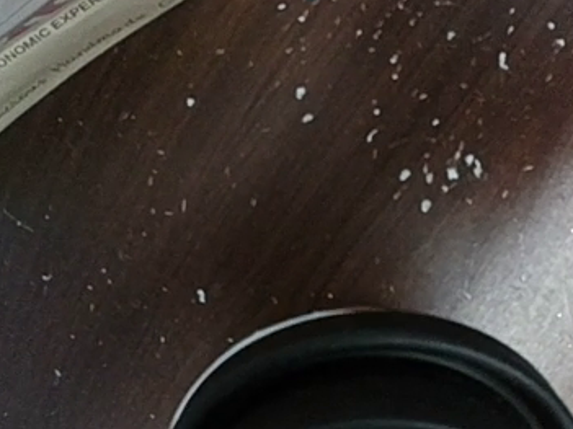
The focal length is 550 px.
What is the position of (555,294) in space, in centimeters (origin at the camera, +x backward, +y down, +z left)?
(-18.2, 2.8, -9.8)

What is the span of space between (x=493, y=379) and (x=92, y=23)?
6.42 inches

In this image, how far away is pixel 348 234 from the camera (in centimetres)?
19.5

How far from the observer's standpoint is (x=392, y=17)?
0.634 ft

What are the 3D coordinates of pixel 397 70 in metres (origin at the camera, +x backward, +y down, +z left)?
(-0.193, -0.053, -0.039)

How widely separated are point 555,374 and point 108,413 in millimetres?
179

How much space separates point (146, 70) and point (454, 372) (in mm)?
170

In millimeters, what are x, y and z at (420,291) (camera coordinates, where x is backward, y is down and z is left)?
(-190, 27, -48)

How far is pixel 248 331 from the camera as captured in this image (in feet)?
0.656

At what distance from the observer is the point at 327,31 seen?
197mm

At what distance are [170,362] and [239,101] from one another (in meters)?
0.102

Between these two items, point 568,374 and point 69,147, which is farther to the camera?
point 69,147

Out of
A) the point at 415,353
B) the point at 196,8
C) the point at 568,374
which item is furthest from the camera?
the point at 196,8

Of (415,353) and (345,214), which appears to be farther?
(345,214)

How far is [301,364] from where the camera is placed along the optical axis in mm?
87

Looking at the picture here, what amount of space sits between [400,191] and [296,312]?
0.058 metres

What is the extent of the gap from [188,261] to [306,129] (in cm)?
6.5

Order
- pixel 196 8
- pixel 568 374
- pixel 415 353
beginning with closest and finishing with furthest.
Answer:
pixel 415 353 < pixel 568 374 < pixel 196 8

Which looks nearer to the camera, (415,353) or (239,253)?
(415,353)

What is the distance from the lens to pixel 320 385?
83 mm

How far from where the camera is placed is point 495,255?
7.32 inches

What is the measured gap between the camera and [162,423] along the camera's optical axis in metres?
0.205

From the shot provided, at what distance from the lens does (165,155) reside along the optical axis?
0.206m
